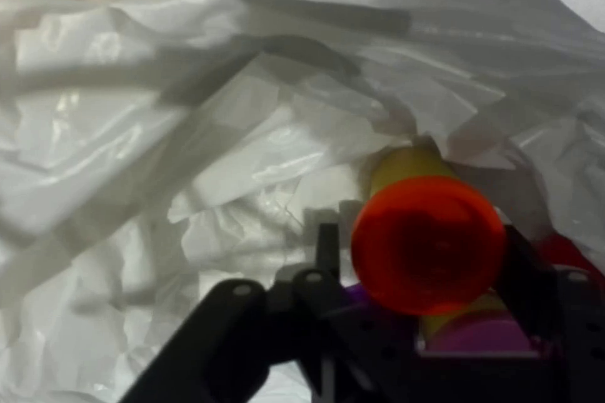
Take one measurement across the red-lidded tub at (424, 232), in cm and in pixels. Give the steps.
Actual size ≈ 4.8 cm
Edges: (367, 291), (470, 187)
Apparent size = √((470 − 367)² + (291 − 187)²) = 146 px
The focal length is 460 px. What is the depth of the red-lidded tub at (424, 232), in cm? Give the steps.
Distance = focal length × actual size ÷ apparent size = 460 × 4.8 ÷ 146 = 15.1 cm
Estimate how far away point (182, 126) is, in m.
0.176
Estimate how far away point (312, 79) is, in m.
0.128
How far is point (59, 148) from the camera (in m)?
0.108
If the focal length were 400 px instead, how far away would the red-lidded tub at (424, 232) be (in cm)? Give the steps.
Distance = focal length × actual size ÷ apparent size = 400 × 4.8 ÷ 146 = 13.2 cm
